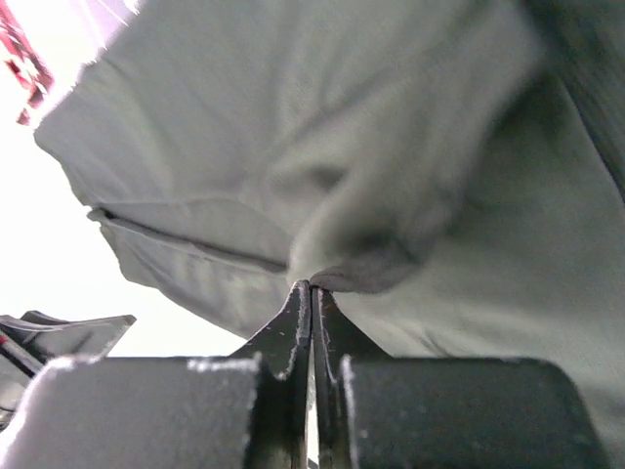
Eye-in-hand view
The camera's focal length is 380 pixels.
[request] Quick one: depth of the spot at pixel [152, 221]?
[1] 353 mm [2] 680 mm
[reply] [1] 353 mm
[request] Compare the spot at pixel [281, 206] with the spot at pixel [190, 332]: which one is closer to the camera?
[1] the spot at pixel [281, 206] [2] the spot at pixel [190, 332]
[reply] [1] the spot at pixel [281, 206]
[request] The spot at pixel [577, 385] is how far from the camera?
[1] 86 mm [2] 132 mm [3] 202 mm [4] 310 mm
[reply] [2] 132 mm
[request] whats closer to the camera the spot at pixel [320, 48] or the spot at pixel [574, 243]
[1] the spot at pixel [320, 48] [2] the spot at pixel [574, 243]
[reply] [2] the spot at pixel [574, 243]
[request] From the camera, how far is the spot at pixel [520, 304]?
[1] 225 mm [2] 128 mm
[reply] [2] 128 mm
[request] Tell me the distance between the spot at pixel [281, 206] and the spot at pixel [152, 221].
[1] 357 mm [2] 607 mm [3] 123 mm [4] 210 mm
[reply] [4] 210 mm
